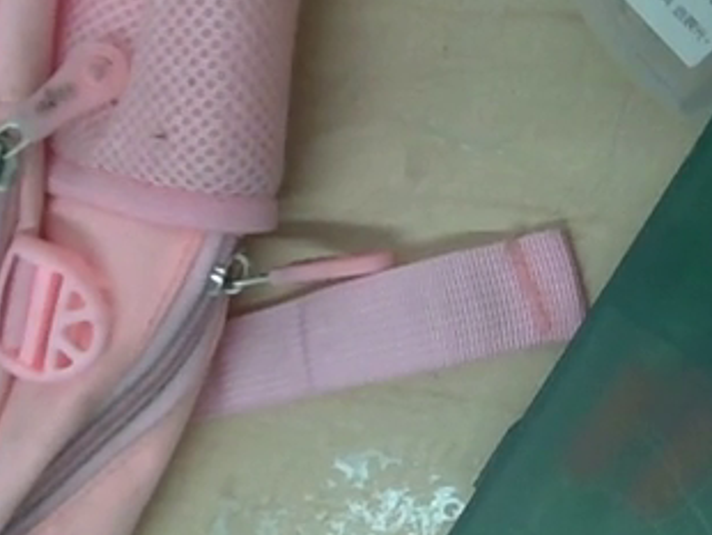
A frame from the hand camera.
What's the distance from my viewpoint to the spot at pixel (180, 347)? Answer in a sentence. The spot at pixel (180, 347) sits about 22.4 cm away.
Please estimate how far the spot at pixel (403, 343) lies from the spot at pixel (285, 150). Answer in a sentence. My estimate is 6.1 cm.
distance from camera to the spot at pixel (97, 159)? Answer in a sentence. Its depth is about 22.2 cm.
